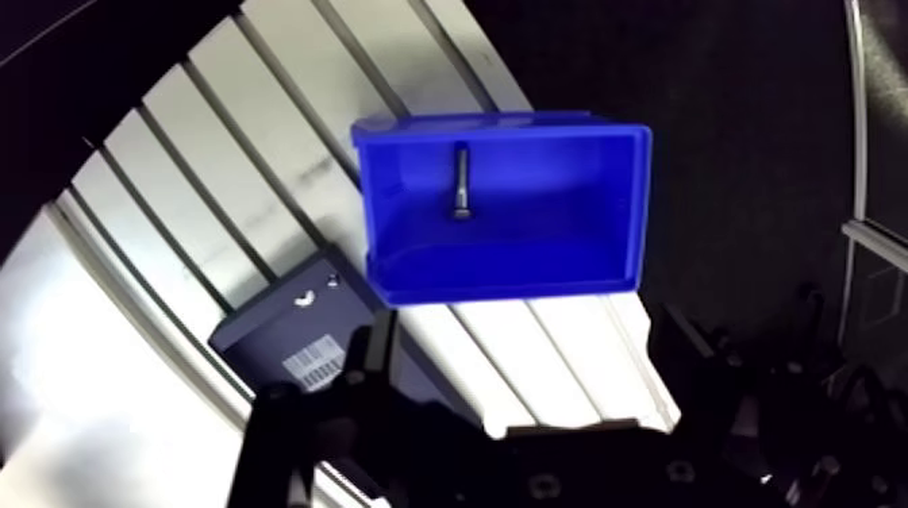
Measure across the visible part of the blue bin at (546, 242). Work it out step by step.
Actual size ≈ 17.0 cm
Opposite edges: (365, 212), (647, 198)
Apparent size = √((647 − 365)² + (212 − 198)²) = 282 px
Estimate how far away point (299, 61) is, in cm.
31.4
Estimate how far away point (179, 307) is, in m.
0.386
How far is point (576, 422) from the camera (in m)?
0.437
